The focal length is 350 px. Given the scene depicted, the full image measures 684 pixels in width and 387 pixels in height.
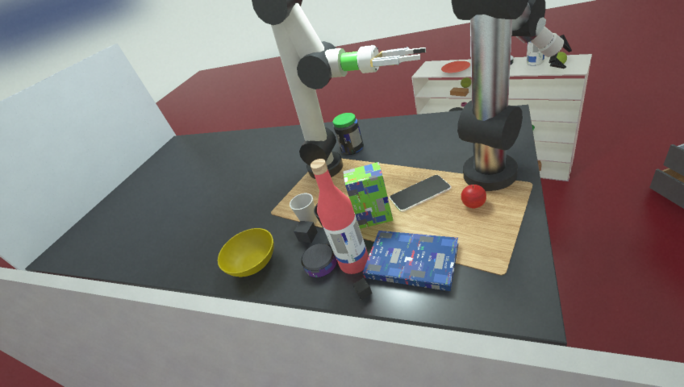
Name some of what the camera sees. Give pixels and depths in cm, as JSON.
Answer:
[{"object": "book", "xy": [413, 260], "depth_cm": 80.1}, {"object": "box", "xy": [368, 195], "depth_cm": 88.1}, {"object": "bowl", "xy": [246, 252], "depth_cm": 98.9}, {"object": "can", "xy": [319, 260], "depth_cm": 85.7}]

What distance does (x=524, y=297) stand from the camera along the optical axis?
691mm

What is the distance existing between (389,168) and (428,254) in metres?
0.388

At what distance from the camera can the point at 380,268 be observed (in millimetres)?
806

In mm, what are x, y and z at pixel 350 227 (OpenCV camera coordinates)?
(18, 74, 761)

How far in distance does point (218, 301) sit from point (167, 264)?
0.743 m

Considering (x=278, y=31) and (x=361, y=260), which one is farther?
(x=278, y=31)

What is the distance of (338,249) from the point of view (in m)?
0.795

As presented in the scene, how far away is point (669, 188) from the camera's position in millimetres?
1792

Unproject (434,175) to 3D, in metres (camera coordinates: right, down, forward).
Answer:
(0.268, -0.053, 1.026)

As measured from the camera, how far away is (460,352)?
30.1 cm

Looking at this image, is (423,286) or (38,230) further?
(38,230)

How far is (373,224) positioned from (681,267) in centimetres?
155.3

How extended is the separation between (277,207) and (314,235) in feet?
0.684

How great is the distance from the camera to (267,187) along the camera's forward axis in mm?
1227

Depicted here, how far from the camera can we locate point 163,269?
1.038 metres

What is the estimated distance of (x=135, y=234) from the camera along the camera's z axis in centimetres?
121.8
